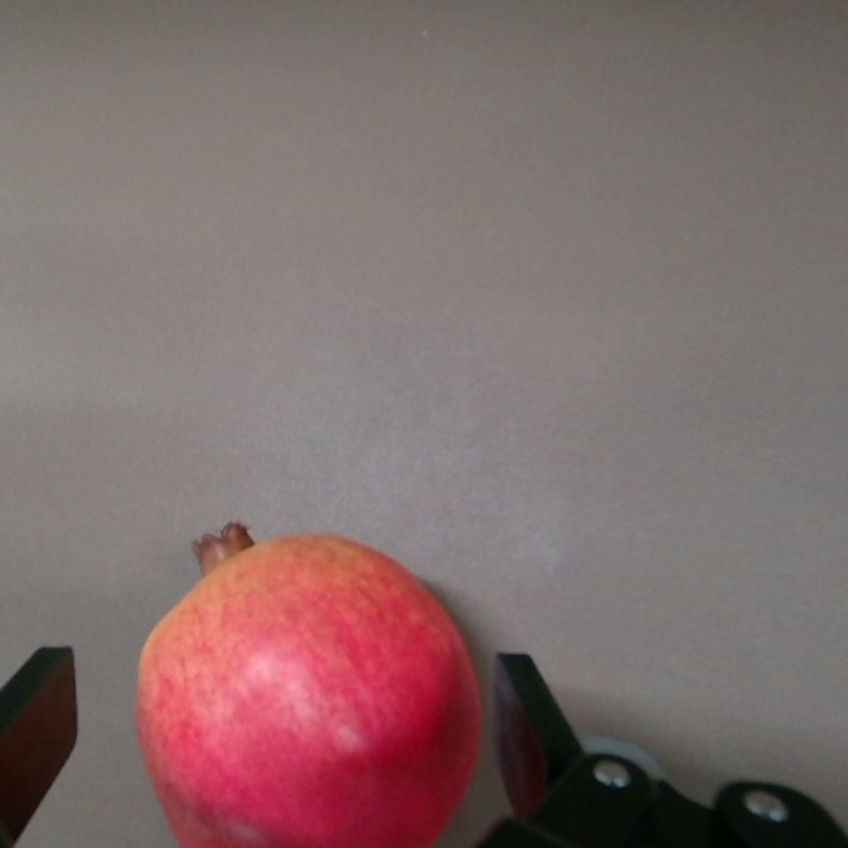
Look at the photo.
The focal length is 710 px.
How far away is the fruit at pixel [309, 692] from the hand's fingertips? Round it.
It's 0.03m.
